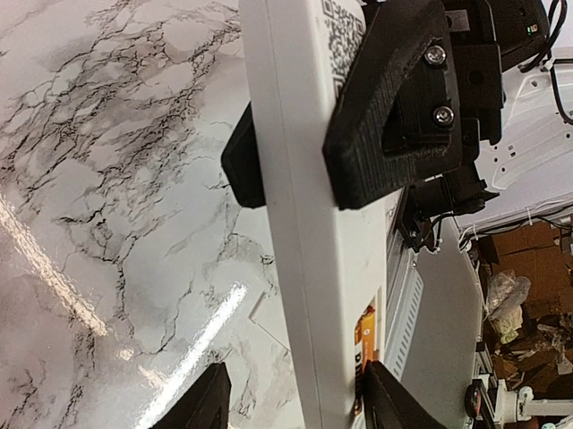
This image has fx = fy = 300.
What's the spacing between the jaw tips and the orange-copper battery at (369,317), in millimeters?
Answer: 33 mm
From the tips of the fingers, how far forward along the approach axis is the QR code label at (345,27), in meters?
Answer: 0.010 m
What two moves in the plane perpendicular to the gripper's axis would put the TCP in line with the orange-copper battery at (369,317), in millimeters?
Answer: right by 23 mm, up by 23 mm
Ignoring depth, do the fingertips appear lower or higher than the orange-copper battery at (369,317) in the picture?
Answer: lower
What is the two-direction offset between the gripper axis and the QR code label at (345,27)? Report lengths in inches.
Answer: right by 0.4 in, up by 4.1 in
